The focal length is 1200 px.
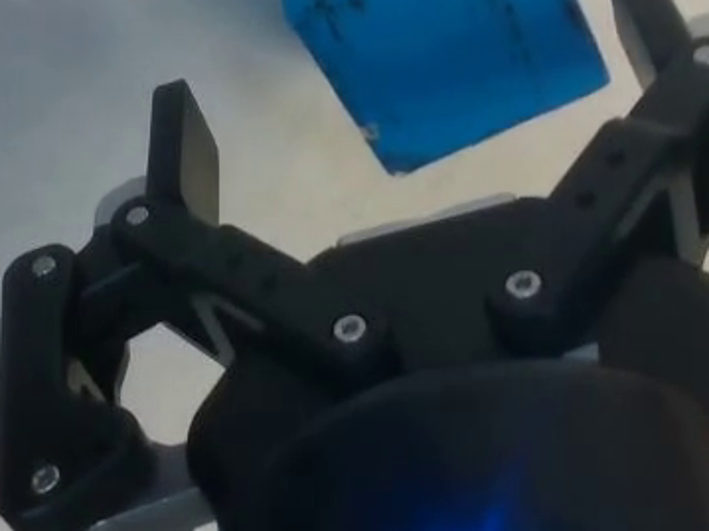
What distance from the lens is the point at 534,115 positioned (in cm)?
24.4

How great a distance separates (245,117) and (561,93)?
0.315ft

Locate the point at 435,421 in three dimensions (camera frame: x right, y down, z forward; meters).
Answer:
(0.008, 0.015, 0.120)

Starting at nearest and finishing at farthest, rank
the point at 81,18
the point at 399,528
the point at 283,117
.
1. the point at 399,528
2. the point at 81,18
3. the point at 283,117

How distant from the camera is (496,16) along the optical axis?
226 millimetres

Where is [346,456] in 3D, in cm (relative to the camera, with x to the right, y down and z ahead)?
(-0.1, 1.9, 12.1)

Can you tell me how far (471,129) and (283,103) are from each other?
75 millimetres

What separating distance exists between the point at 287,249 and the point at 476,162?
0.193 feet

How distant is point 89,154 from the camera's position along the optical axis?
1.018 ft

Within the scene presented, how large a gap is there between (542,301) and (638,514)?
32 millimetres

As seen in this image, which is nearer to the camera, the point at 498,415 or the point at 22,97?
the point at 498,415

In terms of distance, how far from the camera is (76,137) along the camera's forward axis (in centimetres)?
30.6

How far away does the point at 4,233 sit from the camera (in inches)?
12.83

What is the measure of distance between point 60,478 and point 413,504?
57mm

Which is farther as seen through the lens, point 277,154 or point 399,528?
point 277,154

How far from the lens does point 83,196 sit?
31.9cm

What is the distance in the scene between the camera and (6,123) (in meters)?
0.301

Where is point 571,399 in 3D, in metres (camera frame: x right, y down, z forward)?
(0.021, 0.013, 0.119)

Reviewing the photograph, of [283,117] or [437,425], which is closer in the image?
[437,425]

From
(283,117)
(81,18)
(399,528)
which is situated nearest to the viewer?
(399,528)

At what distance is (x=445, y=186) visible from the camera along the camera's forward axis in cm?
32.9

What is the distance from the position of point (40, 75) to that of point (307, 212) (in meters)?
0.082

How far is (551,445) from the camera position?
115mm
